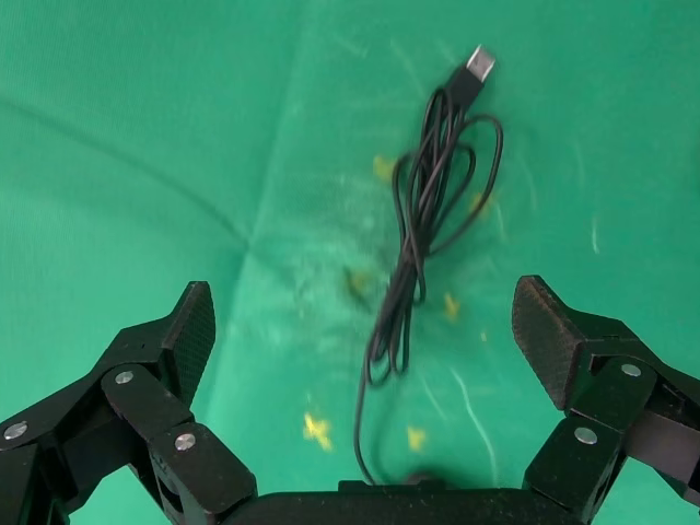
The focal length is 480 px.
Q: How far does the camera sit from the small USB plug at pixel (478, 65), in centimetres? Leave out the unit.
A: 24.6
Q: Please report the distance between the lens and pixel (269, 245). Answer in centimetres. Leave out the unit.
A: 24.4
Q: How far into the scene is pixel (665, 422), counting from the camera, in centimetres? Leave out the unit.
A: 9.7
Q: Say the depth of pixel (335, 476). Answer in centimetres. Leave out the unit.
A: 27.4
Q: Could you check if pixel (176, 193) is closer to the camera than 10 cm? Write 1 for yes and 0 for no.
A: 0
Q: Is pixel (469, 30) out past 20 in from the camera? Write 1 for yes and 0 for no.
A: 0
